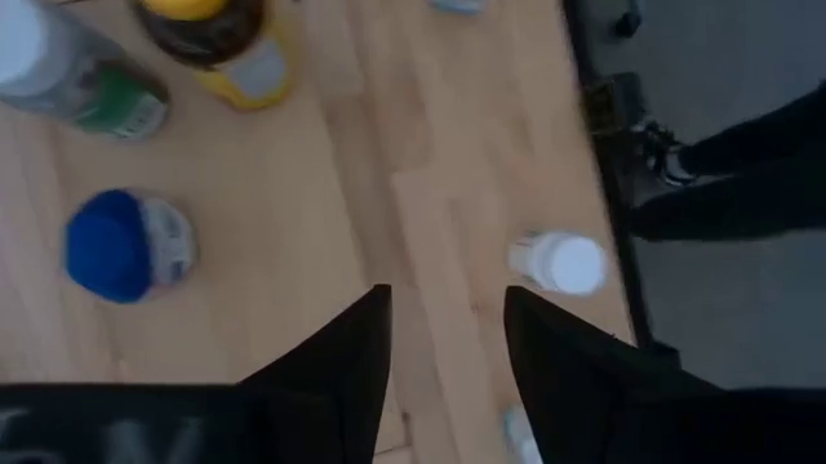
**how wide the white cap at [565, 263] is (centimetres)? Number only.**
5.6

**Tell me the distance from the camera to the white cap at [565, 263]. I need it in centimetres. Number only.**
30.8

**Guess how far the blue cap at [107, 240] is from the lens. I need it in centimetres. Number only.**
23.0

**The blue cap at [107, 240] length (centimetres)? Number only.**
6.3

